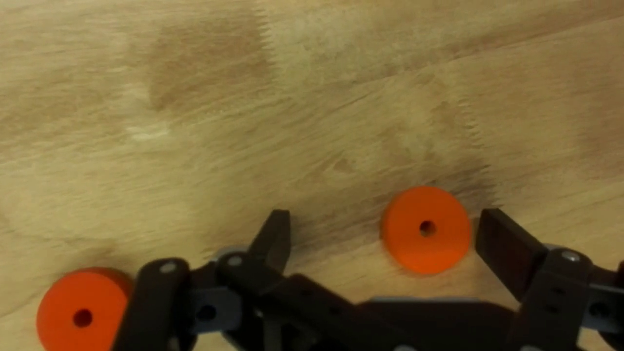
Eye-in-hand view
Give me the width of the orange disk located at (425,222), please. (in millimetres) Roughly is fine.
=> 37
